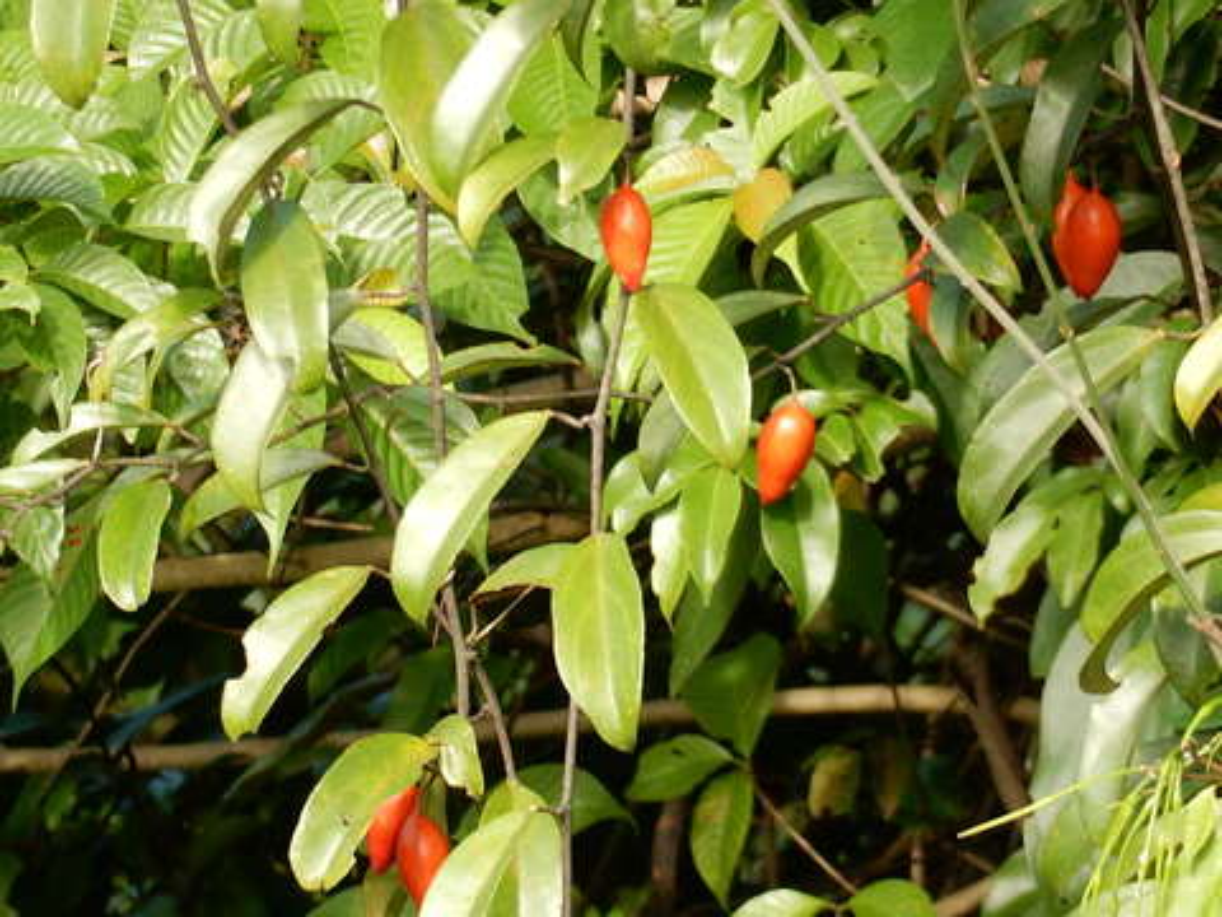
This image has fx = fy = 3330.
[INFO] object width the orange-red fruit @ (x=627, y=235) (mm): 16
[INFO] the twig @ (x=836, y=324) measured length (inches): 3
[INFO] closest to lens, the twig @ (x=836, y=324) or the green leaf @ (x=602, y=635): green leaf
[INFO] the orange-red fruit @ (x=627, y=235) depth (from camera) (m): 1.02
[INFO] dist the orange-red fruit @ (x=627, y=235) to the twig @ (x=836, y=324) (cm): 18
